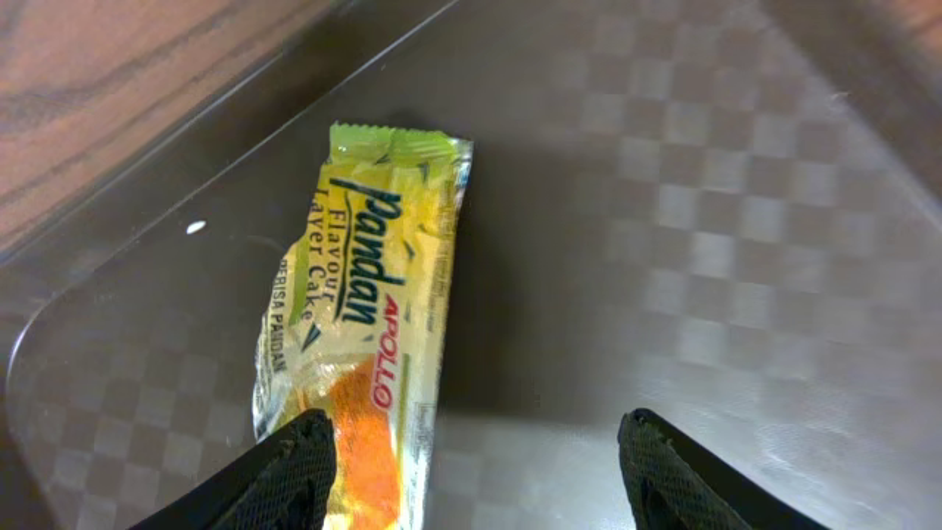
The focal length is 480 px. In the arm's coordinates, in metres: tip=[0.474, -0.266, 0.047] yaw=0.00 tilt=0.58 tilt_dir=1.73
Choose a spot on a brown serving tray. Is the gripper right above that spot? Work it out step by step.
Brown serving tray: at (707, 221)
Spot straight below the gripper: (485, 398)
Offset right in the picture ≈ 0.064 m
Offset up in the picture ≈ 0.052 m
Picture right, in the arm's axes = (cos(yaw), sin(yaw)) = (cos(0.00), sin(0.00)) = (1.000, 0.000)
Picture up, in the arm's axes = (-sin(yaw), cos(yaw)) = (0.000, 1.000)
Move = offset right · picture right + offset up · picture up = 0.064 · (1.000, 0.000) + 0.052 · (0.000, 1.000) = (0.064, 0.052) m
Goal = tip + move = (0.474, -0.266) + (0.064, 0.052) = (0.538, -0.214) m
Distance to move = √(0.064² + 0.052²) = 0.082 m
Lined up (within 0.02 m)? 0.082 ≥ 0.02, so no
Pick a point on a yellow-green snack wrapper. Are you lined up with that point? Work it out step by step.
Yellow-green snack wrapper: at (361, 308)
Spot straight below the gripper: (485, 398)
Offset right in the picture ≈ -0.029 m
Offset up in the picture ≈ 0.026 m
Picture right, in the arm's axes = (cos(yaw), sin(yaw)) = (cos(0.00), sin(0.00)) = (1.000, 0.000)
Picture up, in the arm's axes = (-sin(yaw), cos(yaw)) = (0.000, 1.000)
Move = offset right · picture right + offset up · picture up = -0.029 · (1.000, 0.000) + 0.026 · (0.000, 1.000) = (-0.029, 0.026) m
Goal = tip + move = (0.474, -0.266) + (-0.029, 0.026) = (0.445, -0.240) m
Distance to move = √((-0.029)² + 0.026²) = 0.039 m
Lined up (within 0.02 m)? 0.039 ≥ 0.02, so no
